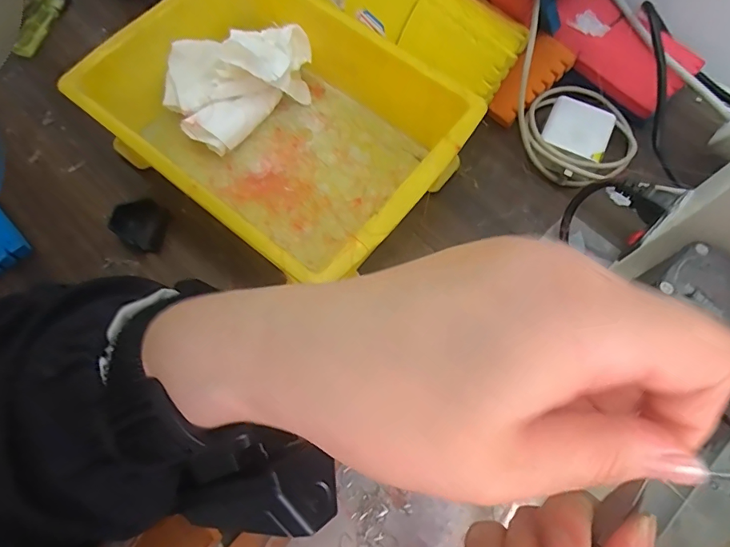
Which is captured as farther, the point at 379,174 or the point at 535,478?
the point at 379,174

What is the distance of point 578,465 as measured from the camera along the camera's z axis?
121mm

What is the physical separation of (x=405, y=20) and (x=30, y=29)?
350 millimetres

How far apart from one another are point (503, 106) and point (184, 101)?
260mm

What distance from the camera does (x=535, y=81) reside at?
379mm

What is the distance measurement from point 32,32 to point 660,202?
1.815 ft

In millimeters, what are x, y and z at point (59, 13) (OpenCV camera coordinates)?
(-294, -251, 439)

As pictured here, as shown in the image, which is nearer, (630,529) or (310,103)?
(630,529)

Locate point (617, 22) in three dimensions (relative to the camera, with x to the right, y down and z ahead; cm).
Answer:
(22.2, -22.0, 40.0)

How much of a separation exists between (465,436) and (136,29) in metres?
0.361

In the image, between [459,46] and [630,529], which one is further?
[459,46]

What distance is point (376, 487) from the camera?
0.289 meters

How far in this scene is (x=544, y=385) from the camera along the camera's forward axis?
106mm

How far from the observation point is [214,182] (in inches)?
14.07

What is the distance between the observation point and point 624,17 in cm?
40.1

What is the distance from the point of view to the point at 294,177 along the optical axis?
14.46 inches

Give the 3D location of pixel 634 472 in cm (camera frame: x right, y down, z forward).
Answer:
(7.2, 5.3, 12.2)

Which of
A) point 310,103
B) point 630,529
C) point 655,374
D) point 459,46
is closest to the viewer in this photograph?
point 655,374

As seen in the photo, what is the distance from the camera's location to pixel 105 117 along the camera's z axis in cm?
34.0

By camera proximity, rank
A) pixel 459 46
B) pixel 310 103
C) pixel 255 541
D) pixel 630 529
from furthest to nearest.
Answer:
pixel 310 103
pixel 459 46
pixel 255 541
pixel 630 529

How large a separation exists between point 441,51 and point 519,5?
6.2cm

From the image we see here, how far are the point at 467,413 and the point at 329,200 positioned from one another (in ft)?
0.892

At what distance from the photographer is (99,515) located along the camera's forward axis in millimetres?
193
